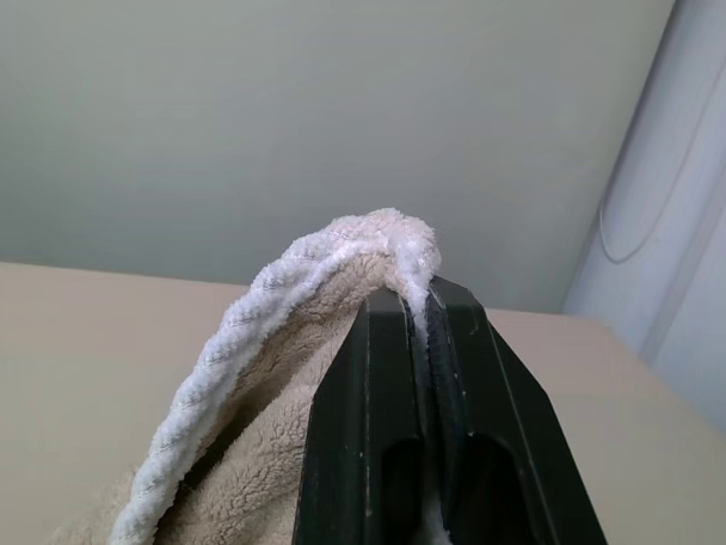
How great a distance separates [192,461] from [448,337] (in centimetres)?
5.3

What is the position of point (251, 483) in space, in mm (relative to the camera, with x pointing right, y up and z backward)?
(-21, -39, -86)

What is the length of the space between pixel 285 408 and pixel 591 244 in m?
0.933

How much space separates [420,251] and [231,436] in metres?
0.053

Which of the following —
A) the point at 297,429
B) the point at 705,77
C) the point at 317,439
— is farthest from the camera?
the point at 705,77

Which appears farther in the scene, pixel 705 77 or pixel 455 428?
pixel 705 77

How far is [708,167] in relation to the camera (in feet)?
2.236

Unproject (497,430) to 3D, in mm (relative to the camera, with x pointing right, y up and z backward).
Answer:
(17, -21, -61)

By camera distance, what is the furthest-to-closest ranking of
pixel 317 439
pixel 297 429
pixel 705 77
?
pixel 705 77 → pixel 297 429 → pixel 317 439

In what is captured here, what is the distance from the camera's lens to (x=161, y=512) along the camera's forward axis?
0.273 ft

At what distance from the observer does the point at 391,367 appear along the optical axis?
69 millimetres

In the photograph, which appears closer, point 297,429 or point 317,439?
point 317,439

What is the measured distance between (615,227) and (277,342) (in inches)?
34.89

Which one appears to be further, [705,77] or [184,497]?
[705,77]

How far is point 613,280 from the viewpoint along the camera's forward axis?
851mm

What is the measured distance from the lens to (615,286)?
84.4 centimetres

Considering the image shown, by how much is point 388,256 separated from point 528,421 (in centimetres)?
4.4

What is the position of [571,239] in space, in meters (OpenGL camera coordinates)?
(0.409, 0.065, -0.923)

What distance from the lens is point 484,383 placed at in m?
0.067

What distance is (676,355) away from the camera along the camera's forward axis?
2.373 ft

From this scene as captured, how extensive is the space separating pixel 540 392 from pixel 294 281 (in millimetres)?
52

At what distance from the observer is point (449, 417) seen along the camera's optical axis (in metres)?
0.066

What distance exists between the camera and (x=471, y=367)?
0.069m
